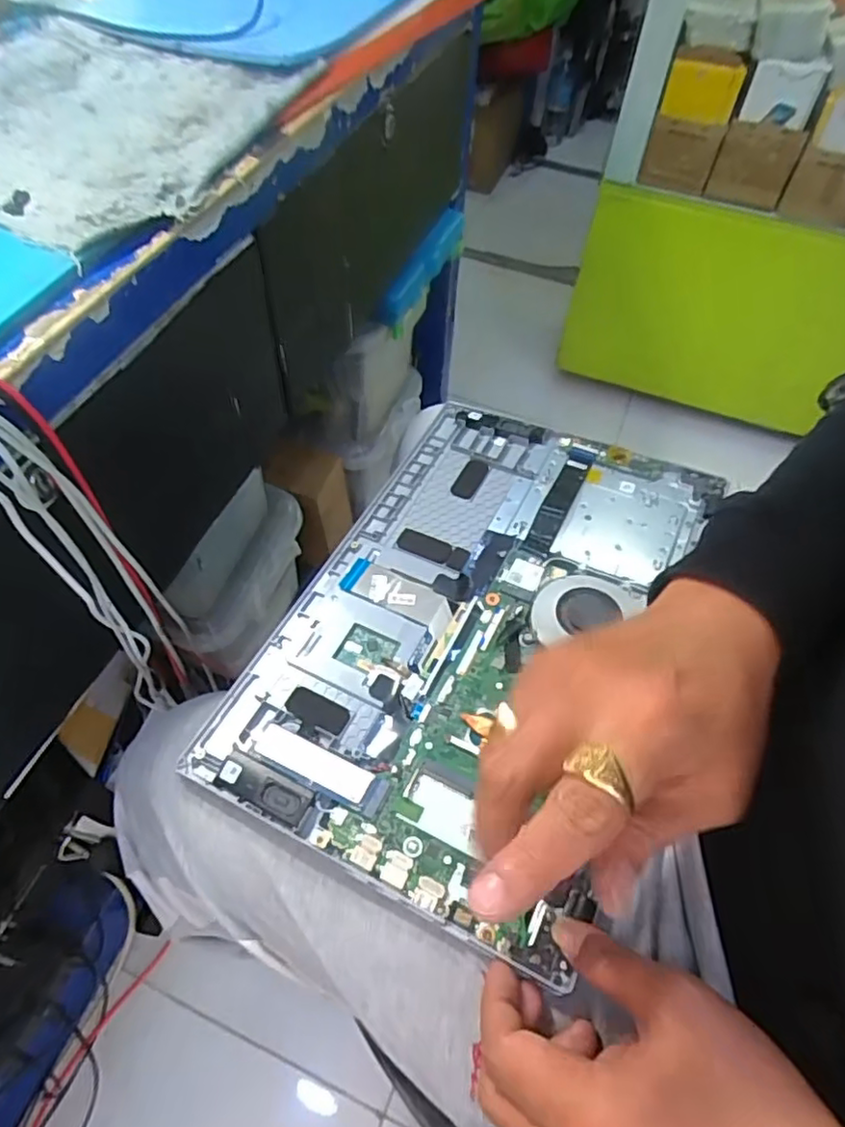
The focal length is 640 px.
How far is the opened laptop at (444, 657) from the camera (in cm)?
42.7
